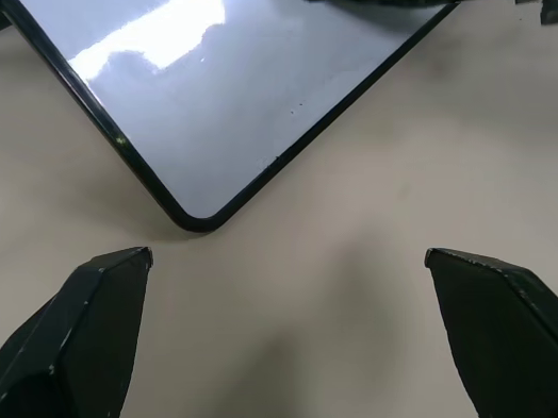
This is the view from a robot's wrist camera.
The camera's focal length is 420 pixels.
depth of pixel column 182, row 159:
5 inches
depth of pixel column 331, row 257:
6 inches
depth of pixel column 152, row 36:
5 inches
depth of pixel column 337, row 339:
5 inches
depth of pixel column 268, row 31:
6 inches
